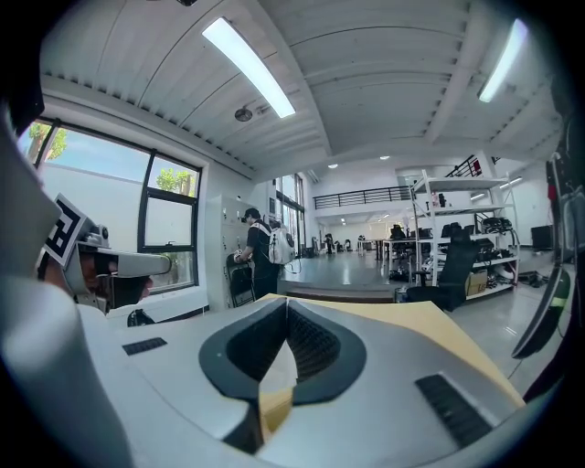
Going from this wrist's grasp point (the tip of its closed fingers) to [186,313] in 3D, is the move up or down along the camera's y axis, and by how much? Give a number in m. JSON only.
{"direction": "down", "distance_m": 1.129}

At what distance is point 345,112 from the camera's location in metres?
1.469

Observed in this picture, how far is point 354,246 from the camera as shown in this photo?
16.796ft

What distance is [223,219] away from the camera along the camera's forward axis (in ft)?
6.155

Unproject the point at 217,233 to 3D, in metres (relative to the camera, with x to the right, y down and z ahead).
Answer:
(-1.053, -0.006, 1.850)

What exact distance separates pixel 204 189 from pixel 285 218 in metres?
2.843

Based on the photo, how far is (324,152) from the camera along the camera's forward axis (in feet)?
7.435

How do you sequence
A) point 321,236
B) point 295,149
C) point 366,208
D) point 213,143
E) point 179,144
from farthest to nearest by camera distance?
point 321,236
point 366,208
point 295,149
point 213,143
point 179,144

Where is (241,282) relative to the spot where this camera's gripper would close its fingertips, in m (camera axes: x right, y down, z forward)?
(-0.722, 0.681, 1.838)

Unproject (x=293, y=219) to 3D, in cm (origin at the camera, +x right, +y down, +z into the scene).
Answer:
(11.9, -50.4, 490.4)

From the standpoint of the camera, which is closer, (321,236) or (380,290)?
(380,290)

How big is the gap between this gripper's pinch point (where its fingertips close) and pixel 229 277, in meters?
2.028

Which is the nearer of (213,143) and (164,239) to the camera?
(164,239)

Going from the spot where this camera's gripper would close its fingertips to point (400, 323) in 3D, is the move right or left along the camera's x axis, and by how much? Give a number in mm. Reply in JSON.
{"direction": "right", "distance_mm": 456}

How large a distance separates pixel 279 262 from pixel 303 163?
1951mm

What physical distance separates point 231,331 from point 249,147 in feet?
9.045

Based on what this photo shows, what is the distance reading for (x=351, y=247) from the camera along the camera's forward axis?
517.6cm

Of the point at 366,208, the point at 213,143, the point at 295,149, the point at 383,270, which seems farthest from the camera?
the point at 366,208

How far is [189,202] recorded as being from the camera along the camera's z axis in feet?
6.585

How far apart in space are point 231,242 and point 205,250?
0.482 m

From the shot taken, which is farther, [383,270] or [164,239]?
[383,270]

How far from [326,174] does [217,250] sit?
463.1 centimetres

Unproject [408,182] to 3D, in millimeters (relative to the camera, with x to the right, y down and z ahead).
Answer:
(4469, -1963, 4143)

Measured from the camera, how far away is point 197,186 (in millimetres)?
2124

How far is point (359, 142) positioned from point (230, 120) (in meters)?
2.118

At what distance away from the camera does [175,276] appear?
1.846 m

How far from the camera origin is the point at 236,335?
6.7cm
